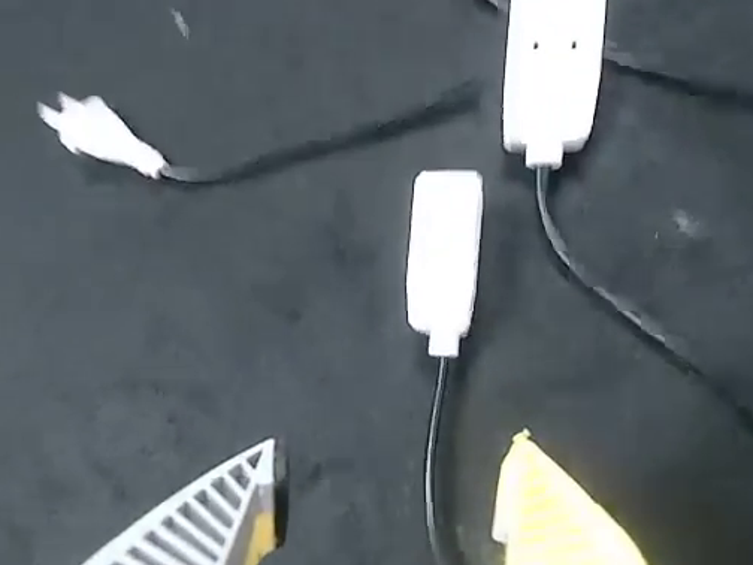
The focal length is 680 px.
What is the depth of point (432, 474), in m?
0.221
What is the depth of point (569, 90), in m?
0.218
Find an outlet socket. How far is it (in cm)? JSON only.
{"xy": [445, 247], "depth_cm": 20.4}
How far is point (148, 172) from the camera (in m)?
0.261
